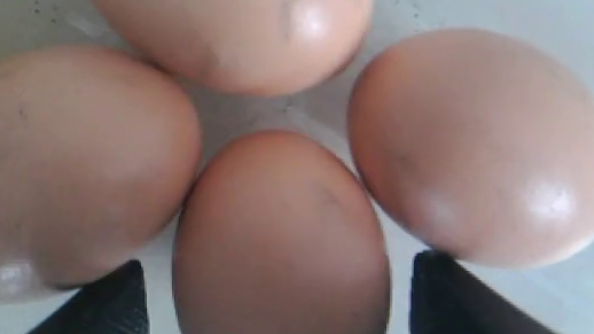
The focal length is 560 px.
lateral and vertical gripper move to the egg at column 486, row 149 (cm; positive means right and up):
3.7, 3.7
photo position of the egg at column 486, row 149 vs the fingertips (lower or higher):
higher
